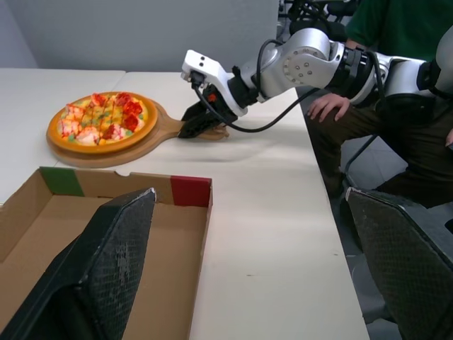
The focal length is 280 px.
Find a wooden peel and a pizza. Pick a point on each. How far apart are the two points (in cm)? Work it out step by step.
Wooden peel: at (167, 127), depth ~ 44.7 cm
Pizza: at (101, 120), depth ~ 42.3 cm
Gap in the image plane ~ 9.6 cm
Depth gap = 44.7 - 42.3 = 2.4 cm
Straight-line distance = sqrt(gap in the image plane**2 + depth gap**2) = sqrt(9.6**2 + 2.4**2) = 9.9 cm
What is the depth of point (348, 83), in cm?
34.0
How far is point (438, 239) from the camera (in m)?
0.062
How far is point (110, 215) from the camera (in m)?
0.072
